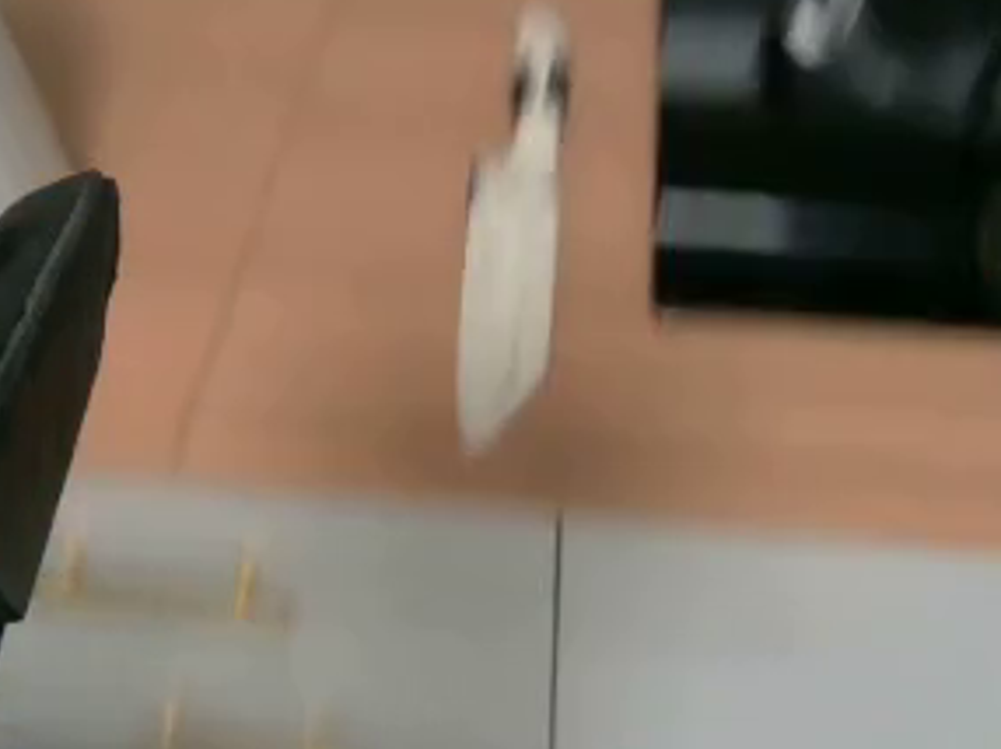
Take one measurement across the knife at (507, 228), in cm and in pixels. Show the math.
Physical size ≈ 4.5 cm
Edge pixels: (465, 225), (559, 233)
Apparent size = √((559 − 465)² + (233 − 225)²) = 94 px
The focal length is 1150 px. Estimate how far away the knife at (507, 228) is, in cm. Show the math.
Depth = focal length × physical size / apparent size = 1150 × 4.5 / 94 = 55.1 cm
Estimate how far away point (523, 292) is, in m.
0.519
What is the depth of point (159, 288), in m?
0.538
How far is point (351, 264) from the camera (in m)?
0.545
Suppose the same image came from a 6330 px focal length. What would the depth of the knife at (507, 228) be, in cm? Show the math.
Depth = focal length × physical size / apparent size = 6330 × 4.5 / 94 = 303.0 cm
